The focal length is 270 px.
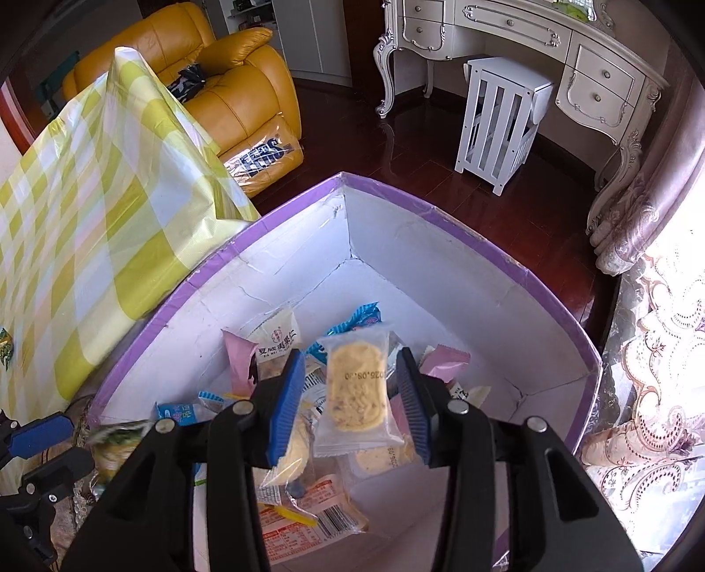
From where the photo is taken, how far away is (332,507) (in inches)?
5.95

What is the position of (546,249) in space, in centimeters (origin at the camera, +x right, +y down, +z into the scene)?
(71.5, -14.9, 80.0)

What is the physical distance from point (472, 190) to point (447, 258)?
36.72 inches

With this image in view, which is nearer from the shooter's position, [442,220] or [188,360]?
[442,220]

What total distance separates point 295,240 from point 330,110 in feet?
5.01

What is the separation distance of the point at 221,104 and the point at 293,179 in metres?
0.45

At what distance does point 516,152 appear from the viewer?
2.375ft

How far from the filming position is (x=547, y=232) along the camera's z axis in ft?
2.73

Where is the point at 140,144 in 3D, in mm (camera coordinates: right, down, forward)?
(-200, -137, 171)

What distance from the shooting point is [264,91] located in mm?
739

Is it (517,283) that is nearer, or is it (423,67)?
(517,283)

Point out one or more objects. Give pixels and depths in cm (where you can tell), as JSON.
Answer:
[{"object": "dressing table", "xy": [595, 75]}, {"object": "white stool", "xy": [498, 119], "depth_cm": 67.8}, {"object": "yellow armchair", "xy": [220, 88], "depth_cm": 67.8}, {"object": "yellow checked cloth", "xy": [88, 198]}, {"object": "clear cookie packet", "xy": [357, 387]}]

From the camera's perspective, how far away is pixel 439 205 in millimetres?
923

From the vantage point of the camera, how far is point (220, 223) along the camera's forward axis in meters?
0.16

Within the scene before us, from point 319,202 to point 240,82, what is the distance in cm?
89.5

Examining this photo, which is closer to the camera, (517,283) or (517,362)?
(517,283)

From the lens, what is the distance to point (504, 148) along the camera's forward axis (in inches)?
30.19

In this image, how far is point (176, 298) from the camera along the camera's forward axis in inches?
6.48
